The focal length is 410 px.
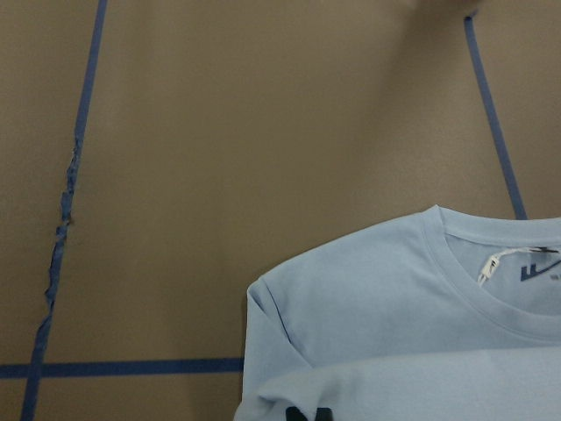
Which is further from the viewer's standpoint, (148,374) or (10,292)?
(10,292)

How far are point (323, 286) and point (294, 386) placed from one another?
9.6 centimetres

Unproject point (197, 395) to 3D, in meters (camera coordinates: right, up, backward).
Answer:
(-0.061, -0.134, -0.300)

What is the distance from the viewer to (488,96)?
408 millimetres

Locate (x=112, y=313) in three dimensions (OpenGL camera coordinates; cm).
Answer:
(-13.3, -7.9, -32.1)

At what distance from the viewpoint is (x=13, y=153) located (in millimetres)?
374

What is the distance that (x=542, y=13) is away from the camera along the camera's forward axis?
45.0 centimetres

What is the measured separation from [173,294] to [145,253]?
4.3cm

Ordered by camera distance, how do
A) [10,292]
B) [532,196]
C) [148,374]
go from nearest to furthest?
[148,374] < [10,292] < [532,196]

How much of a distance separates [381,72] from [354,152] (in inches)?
3.91

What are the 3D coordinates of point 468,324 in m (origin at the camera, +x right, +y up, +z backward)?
(0.148, -0.088, -0.321)

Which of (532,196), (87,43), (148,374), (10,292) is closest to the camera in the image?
(148,374)

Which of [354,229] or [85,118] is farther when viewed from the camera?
[85,118]

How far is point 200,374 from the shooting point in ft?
1.002

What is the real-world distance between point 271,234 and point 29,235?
20.5 cm

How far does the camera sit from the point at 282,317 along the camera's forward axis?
1.052 feet

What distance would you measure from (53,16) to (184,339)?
37.5 centimetres

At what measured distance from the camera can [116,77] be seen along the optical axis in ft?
1.338

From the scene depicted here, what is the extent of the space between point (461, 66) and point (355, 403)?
13.71 inches

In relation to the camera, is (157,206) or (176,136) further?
(176,136)

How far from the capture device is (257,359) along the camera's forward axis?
0.306m

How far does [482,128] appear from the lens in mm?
393

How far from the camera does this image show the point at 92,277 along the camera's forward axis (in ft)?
1.089
